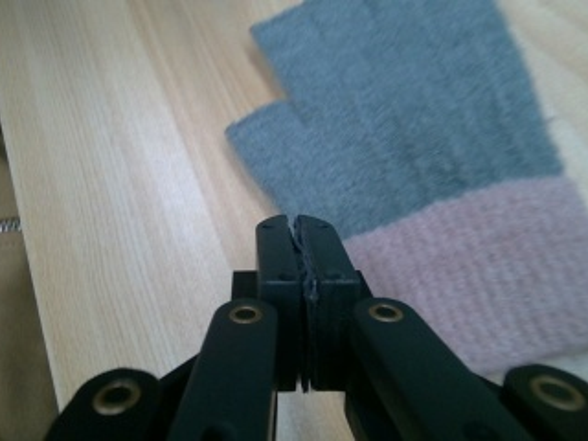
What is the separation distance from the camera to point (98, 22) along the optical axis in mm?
196

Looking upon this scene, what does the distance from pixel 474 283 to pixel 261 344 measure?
91 mm

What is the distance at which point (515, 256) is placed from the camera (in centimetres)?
12.9

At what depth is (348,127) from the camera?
0.497ft

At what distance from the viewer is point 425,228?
0.137m

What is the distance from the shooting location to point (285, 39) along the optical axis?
0.166m

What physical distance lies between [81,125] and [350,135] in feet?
0.406

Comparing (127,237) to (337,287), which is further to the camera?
(127,237)

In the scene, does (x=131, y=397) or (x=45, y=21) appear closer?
(x=131, y=397)

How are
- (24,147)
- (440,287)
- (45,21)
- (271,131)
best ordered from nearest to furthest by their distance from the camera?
1. (440,287)
2. (271,131)
3. (24,147)
4. (45,21)

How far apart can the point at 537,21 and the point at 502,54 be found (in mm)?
27

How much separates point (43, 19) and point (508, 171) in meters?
0.235

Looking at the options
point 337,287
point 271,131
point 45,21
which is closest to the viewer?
point 337,287

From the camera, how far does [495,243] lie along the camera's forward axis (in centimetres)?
13.1

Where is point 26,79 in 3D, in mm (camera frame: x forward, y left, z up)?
(193, 137, 72)

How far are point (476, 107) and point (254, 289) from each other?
108mm

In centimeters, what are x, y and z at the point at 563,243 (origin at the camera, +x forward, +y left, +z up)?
(12.8, -8.1, -0.7)

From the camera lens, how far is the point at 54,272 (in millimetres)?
159

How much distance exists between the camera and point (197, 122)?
16.9cm

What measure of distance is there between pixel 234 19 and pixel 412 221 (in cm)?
12.3

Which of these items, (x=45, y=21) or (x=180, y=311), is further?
(x=45, y=21)

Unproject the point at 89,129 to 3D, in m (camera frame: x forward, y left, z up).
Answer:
(0.177, 0.095, 0.042)

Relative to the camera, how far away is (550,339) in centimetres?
12.3
